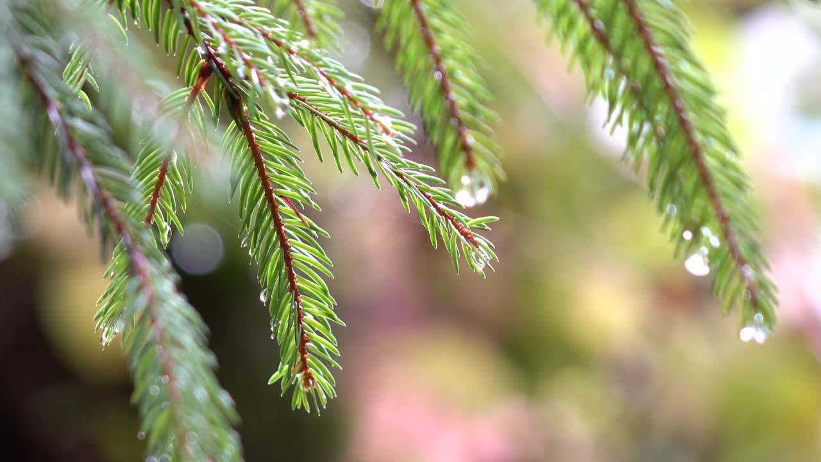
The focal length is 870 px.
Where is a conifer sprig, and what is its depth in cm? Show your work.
Pixel: (135, 265)
Opposite edges: (20, 9), (210, 456)
Size in pixels = sqrt((210 - 20)^2 + (456 - 9)^2) = 486 px
Actual size: about 11.6 cm
Depth = focal length * actual size / size in pixels = 870 * 11.6 / 486 = 20.8 cm
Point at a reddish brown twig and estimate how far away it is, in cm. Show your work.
Pixel: (281, 242)
Opposite edges: (237, 99), (313, 385)
Size in pixels = sqrt((313 - 237)^2 + (385 - 99)^2) = 296 px
Actual size: about 9.0 cm
Depth = focal length * actual size / size in pixels = 870 * 9.0 / 296 = 26.5 cm
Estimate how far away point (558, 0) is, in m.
0.287
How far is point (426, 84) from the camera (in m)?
0.297
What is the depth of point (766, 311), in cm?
30.0
